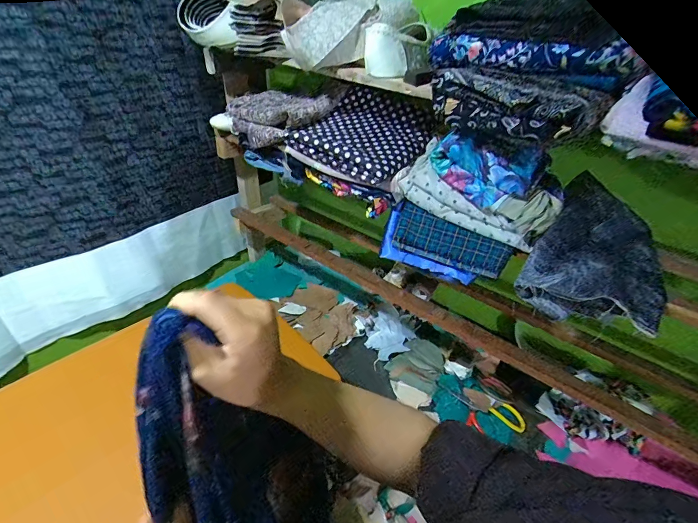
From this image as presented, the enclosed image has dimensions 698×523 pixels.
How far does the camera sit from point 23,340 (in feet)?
2.954

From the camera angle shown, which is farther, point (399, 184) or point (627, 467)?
point (627, 467)

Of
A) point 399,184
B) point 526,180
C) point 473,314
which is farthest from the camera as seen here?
point 473,314

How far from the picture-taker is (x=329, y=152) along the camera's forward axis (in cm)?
68.9

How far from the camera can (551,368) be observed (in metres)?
0.682

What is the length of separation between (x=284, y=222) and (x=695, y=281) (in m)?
1.306

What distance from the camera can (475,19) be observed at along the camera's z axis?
496 mm

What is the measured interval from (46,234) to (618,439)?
54.64 inches

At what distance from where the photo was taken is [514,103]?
1.558 feet

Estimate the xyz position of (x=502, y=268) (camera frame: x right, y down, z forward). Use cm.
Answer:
(26.9, 1.2, 63.1)

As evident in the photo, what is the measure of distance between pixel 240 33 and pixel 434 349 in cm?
88.8

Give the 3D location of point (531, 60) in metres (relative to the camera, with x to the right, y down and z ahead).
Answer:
(0.239, -0.264, 0.471)

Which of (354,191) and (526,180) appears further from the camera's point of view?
(354,191)

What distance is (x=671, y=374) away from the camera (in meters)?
0.704

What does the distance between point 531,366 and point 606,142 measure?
43.0 centimetres

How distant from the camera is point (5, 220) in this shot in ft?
2.541

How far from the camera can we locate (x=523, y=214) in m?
0.591

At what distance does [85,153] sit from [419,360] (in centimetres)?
95.0

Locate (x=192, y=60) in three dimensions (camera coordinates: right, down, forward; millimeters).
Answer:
(-393, -505, 904)

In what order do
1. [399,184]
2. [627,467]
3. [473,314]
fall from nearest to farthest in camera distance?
1. [399,184]
2. [627,467]
3. [473,314]

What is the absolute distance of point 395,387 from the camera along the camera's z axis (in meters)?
0.928

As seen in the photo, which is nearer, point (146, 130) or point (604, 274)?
point (604, 274)

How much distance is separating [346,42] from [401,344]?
74.0 cm
